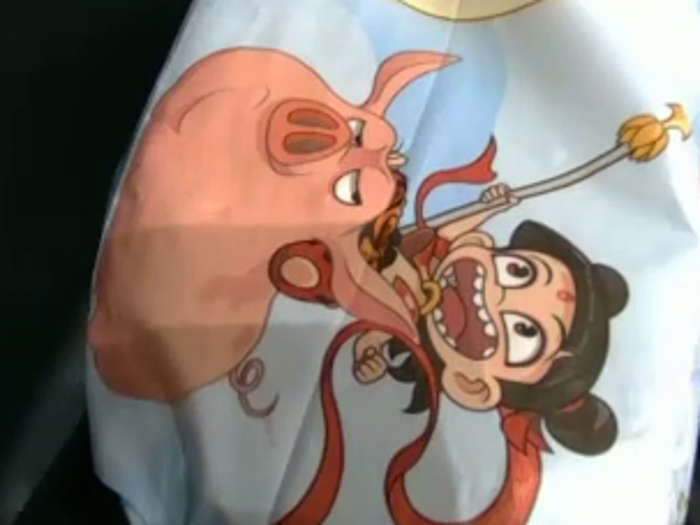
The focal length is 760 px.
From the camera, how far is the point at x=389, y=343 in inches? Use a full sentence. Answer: Measured from the camera, the point at x=389, y=343 is 3.4 in away.
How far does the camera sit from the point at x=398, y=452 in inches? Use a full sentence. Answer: Looking through the camera, the point at x=398, y=452 is about 3.2 in away.
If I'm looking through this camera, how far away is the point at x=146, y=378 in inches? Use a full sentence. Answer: The distance from the camera to the point at x=146, y=378 is 3.6 in.
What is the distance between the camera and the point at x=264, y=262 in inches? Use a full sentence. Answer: Measured from the camera, the point at x=264, y=262 is 3.7 in away.
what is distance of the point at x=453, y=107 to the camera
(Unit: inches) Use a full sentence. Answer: The picture puts the point at x=453, y=107 at a depth of 3.9 in.
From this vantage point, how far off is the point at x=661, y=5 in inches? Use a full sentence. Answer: The distance from the camera to the point at x=661, y=5 is 4.0 in.
